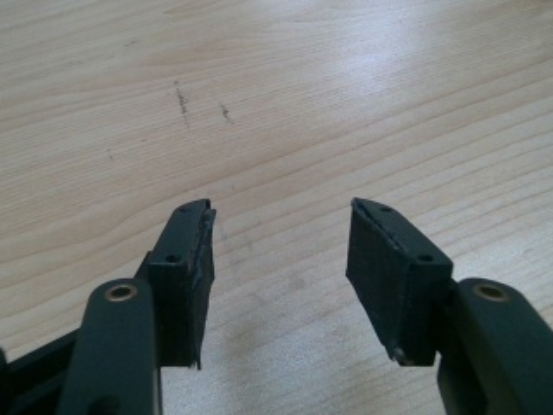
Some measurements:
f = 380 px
depth from camera for the surface at x=401, y=363
Give it in m. -> 0.081 meters.
Depth estimate for the surface at x=403, y=64, please. Give it in m. -> 0.212 meters.
Tell me the distance between the surface at x=401, y=363 and the surface at x=69, y=113. Give it in m. -> 0.214 meters.
Distance of the surface at x=218, y=208 from the lens in m? -> 0.166 meters.
So how far away from us is the surface at x=348, y=310 in this picture in m? -> 0.138 meters.
Please estimate how far the surface at x=348, y=310 lies from the surface at x=403, y=64. Give it in m. -> 0.144 meters.
